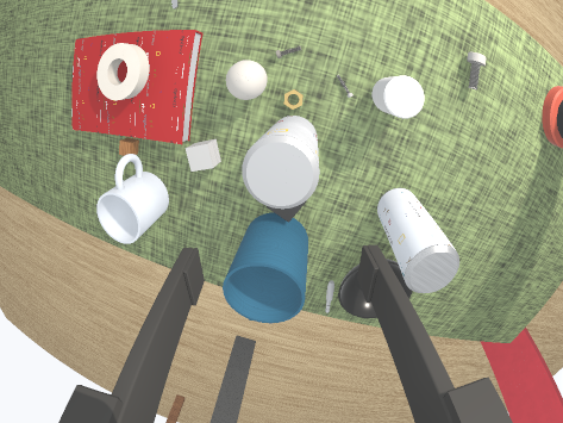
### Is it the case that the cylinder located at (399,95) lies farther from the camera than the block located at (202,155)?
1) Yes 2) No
2) No

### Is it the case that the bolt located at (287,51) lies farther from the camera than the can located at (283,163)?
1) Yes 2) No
1) Yes

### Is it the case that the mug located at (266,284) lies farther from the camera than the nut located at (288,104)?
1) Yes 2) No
1) Yes

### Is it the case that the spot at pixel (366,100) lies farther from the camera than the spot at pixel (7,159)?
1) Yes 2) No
2) No

